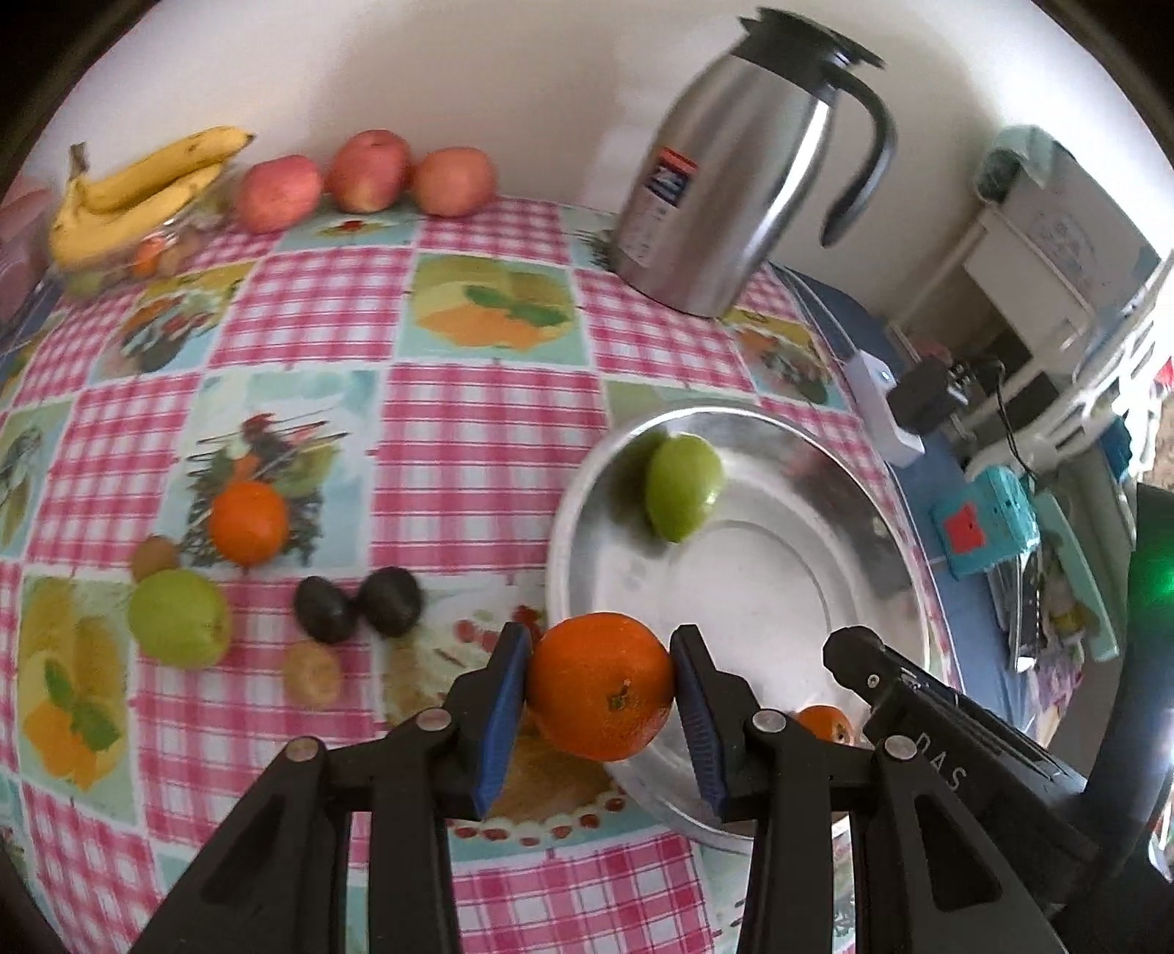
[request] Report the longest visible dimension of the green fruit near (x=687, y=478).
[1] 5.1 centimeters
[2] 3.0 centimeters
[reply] 1
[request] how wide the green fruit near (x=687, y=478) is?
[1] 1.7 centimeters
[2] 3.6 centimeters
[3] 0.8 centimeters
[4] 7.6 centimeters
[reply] 2
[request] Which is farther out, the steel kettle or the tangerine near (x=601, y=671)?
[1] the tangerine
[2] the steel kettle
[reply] 2
